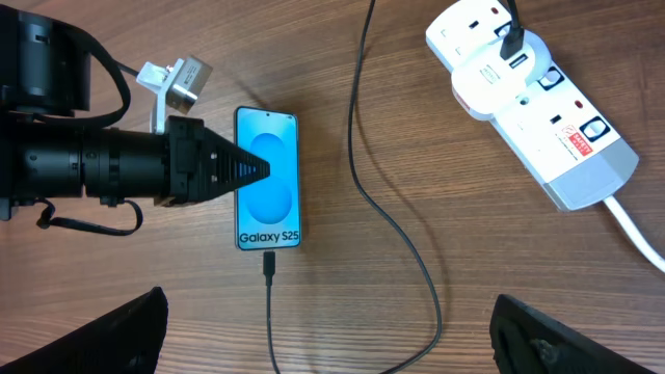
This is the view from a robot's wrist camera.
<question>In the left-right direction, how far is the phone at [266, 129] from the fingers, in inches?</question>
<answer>2.7 in left</answer>
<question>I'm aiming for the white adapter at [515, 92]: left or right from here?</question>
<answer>right</answer>
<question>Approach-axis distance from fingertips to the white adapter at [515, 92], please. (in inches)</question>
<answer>~7.7 in</answer>
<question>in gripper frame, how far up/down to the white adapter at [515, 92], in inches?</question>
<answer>1.1 in up</answer>
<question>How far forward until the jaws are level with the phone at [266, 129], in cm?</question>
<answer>~28.2 cm</answer>
